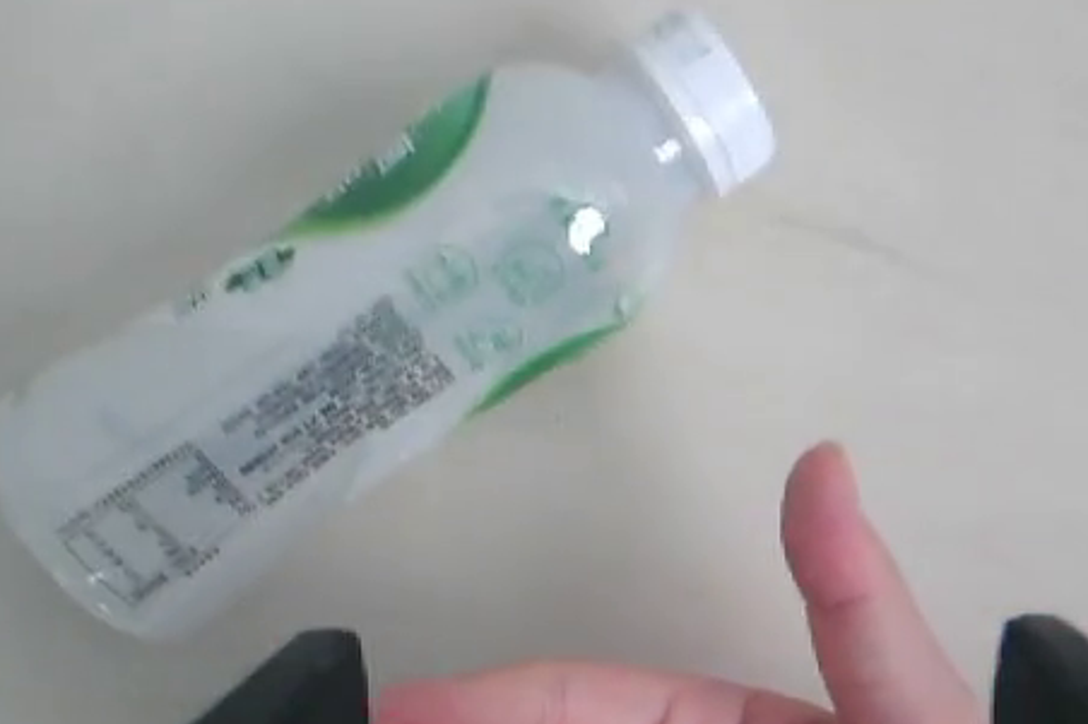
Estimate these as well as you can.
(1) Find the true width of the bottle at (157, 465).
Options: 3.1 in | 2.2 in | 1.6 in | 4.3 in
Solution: 2.2 in
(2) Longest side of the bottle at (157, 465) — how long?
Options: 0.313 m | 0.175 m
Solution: 0.175 m
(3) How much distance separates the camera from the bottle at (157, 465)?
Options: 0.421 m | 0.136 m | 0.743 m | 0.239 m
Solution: 0.239 m
